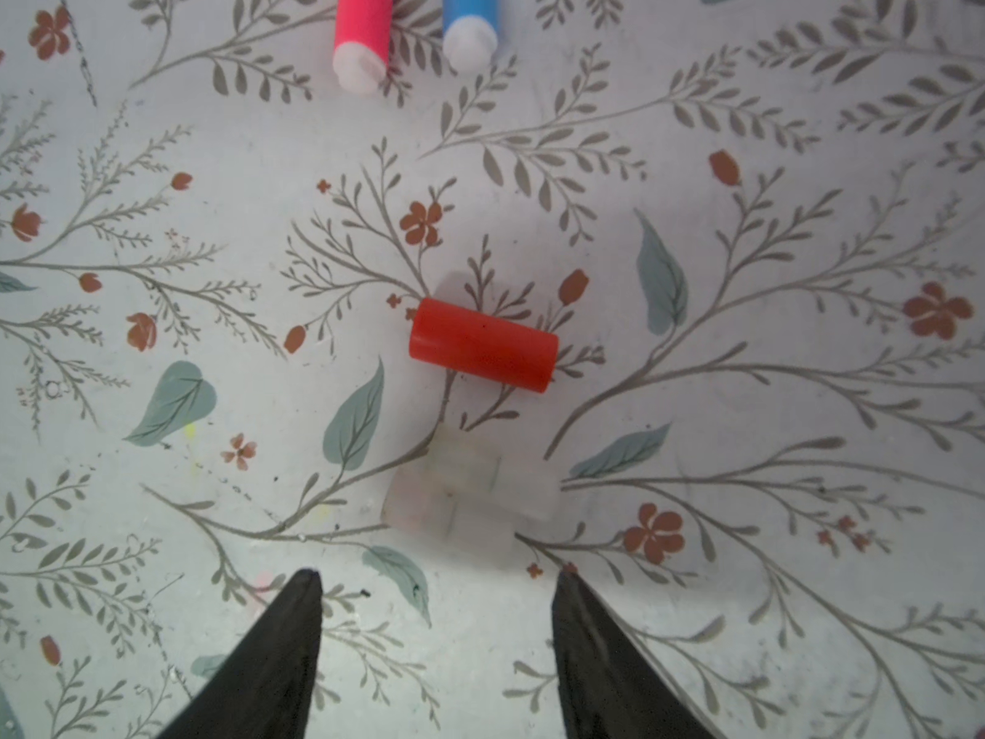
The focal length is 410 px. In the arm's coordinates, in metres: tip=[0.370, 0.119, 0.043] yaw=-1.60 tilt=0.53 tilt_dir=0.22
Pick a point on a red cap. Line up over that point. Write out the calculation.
Red cap: pixel (483, 345)
Going straight down, the gripper lands at: (445, 546)
Gap right in the image ≈ 0.012 m
Gap up in the image ≈ 0.054 m
Image right, in the arm's axes = (cos(yaw), sin(yaw)) = (cos(-1.60), sin(-1.60)) = (-0.029, -1.000)
Image up, in the arm's axes = (-sin(yaw), cos(yaw)) = (1.000, -0.029)
Move = gap right × image right + gap up × image up = 0.012 × (-0.029, -1.000) + 0.054 × (1.000, -0.029) = (0.054, -0.014) m
Goal = tip + move = (0.370, 0.119) + (0.054, -0.014) = (0.424, 0.105) m
Length of the move = √(0.054² + (-0.014)²) = 0.056 m
Lined up to begin with (within 0.02 m)? 0.056 ≥ 0.02, so no
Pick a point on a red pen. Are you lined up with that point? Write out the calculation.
Red pen: pixel (361, 39)
Going straight down, the gripper lands at: (445, 546)
Gap right in the image ≈ -0.021 m
Gap up in the image ≈ 0.132 m
Image right, in the arm's axes = (cos(yaw), sin(yaw)) = (cos(-1.60), sin(-1.60)) = (-0.029, -1.000)
Image up, in the arm's axes = (-sin(yaw), cos(yaw)) = (1.000, -0.029)
Move = gap right × image right + gap up × image up = -0.021 × (-0.029, -1.000) + 0.132 × (1.000, -0.029) = (0.133, 0.017) m
Goal = tip + move = (0.370, 0.119) + (0.133, 0.017) = (0.503, 0.136) m
Length of the move = √(0.133² + 0.017²) = 0.134 m
Lined up (within 0.02 m)? 0.134 ≥ 0.02, so no
